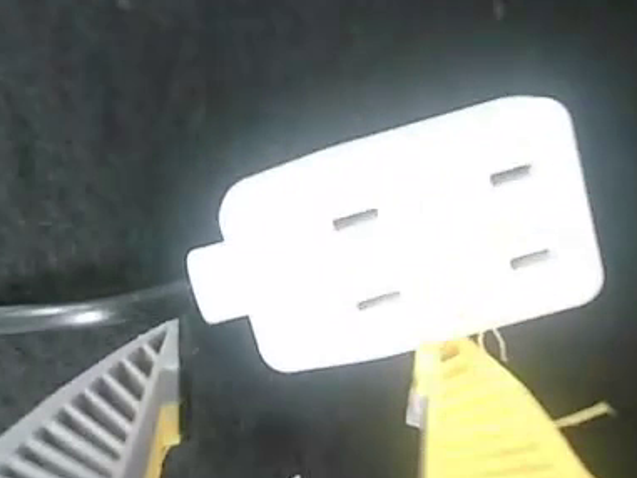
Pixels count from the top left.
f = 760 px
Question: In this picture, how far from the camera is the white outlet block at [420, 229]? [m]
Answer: 0.104m.

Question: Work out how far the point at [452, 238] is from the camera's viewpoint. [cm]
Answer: 10.5cm.

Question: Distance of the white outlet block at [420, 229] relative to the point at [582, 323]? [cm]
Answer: 4.6cm.

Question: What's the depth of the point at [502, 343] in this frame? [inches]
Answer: 5.2in.

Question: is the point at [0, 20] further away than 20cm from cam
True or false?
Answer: False.

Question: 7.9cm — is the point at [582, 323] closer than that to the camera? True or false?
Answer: False.

